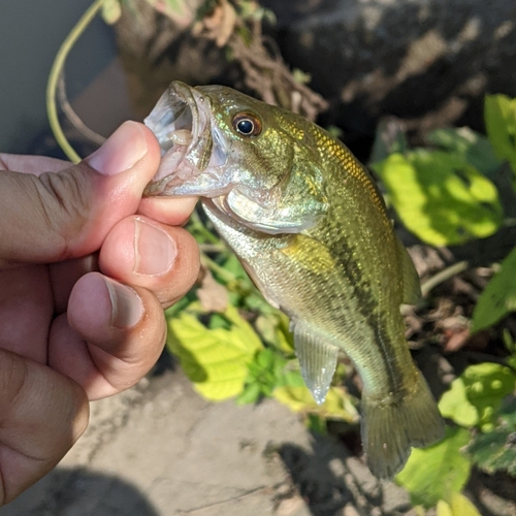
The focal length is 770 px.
Question: Please report the distance between the lens and the broad green leaf near (x=441, y=196). No need to be exact.
Answer: Around 0.32 meters

